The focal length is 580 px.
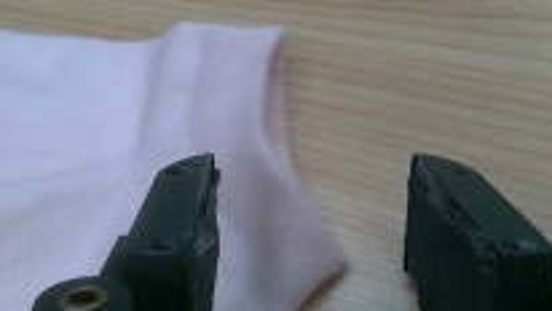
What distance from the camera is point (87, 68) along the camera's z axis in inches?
6.18

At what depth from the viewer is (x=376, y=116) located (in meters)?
0.13

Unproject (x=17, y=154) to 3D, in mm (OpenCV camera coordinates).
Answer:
(-66, 0, 148)

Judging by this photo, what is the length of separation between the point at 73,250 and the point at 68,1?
0.09 metres

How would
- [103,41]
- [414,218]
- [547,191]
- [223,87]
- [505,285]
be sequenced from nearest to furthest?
[505,285]
[414,218]
[547,191]
[223,87]
[103,41]

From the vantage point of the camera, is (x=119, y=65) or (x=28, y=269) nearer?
(x=28, y=269)

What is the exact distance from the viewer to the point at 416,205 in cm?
9.0

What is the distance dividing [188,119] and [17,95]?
5.4 cm

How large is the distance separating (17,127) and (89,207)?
0.04m

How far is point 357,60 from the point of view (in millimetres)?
143

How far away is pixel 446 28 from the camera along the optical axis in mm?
142

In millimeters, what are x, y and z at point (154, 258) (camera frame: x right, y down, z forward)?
(-15, 12, 70)

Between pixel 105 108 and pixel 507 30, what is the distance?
0.329 ft

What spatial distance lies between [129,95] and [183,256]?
8.9cm

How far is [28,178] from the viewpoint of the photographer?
14.4 cm

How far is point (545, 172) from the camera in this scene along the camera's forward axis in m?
0.12

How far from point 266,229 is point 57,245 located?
0.05 metres

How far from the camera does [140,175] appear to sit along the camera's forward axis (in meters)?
0.13

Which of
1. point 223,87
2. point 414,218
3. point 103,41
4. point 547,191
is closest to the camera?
point 414,218

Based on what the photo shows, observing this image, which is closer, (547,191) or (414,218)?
(414,218)

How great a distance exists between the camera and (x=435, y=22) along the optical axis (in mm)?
144

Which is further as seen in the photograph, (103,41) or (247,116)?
(103,41)

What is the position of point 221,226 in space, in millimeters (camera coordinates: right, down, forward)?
(-11, 15, 121)
